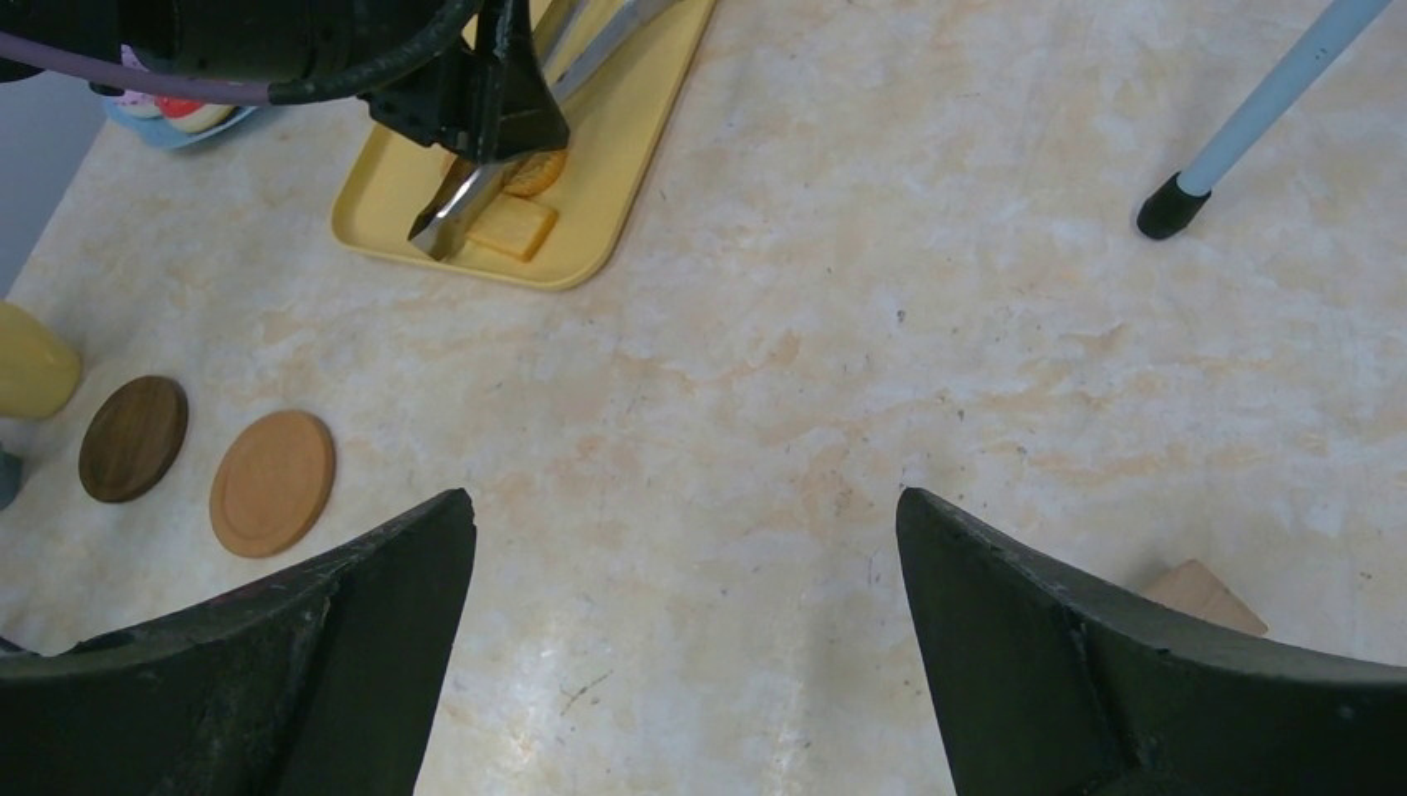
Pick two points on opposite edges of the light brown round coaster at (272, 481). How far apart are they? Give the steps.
Physical size ≈ 9.2 cm
Opposite edges: (229, 549), (317, 418)
Apparent size = sqrt((317 - 229)^2 + (549 - 418)^2) = 158 px
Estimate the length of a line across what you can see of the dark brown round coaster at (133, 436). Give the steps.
Physical size ≈ 9.0 cm
Opposite edges: (103, 501), (165, 376)
Apparent size = sqrt((165 - 103)^2 + (501 - 376)^2) = 140 px
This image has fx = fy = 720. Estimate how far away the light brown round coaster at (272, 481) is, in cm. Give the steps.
Distance = focal length * physical size / apparent size = 720 * 9.2 / 158 = 41.9 cm
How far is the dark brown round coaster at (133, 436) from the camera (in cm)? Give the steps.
Distance = focal length * physical size / apparent size = 720 * 9.0 / 140 = 46.3 cm
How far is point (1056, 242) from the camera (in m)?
0.331
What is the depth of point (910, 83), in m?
0.384
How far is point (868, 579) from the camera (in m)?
0.309
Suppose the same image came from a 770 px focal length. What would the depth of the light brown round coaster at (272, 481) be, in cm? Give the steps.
Distance = focal length * physical size / apparent size = 770 * 9.2 / 158 = 44.8 cm
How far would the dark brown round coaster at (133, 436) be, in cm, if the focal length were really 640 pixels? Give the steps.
Distance = focal length * physical size / apparent size = 640 * 9.0 / 140 = 41.1 cm
